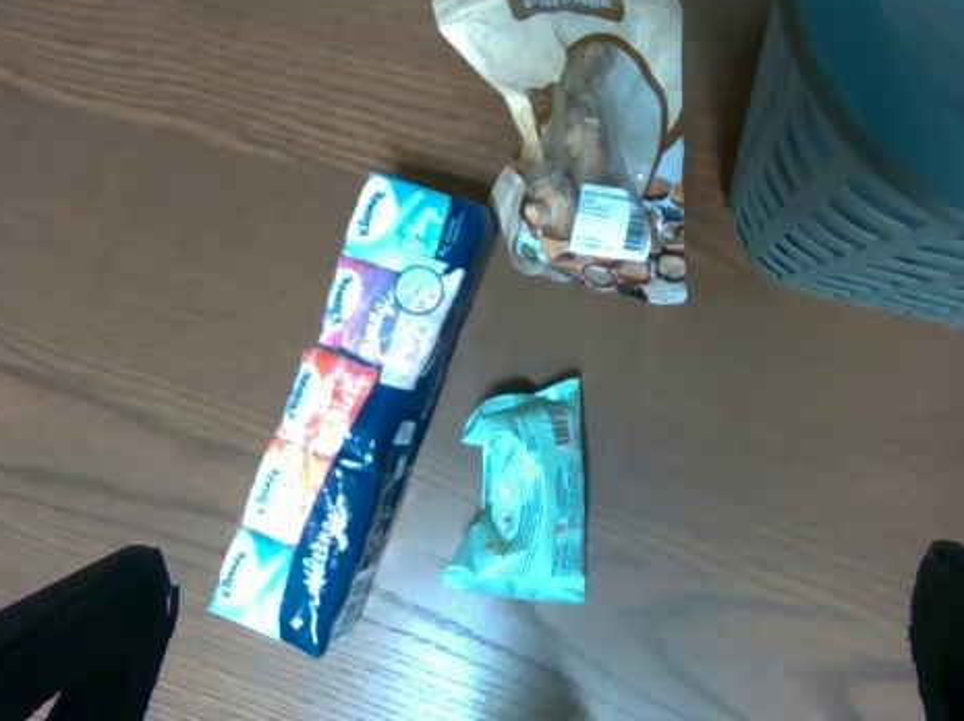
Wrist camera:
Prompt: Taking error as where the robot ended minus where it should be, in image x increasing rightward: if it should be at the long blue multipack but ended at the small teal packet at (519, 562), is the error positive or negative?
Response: positive

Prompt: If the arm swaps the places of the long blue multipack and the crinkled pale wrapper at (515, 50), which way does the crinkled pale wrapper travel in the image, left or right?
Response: left

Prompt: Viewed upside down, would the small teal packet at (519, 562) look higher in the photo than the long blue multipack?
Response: yes

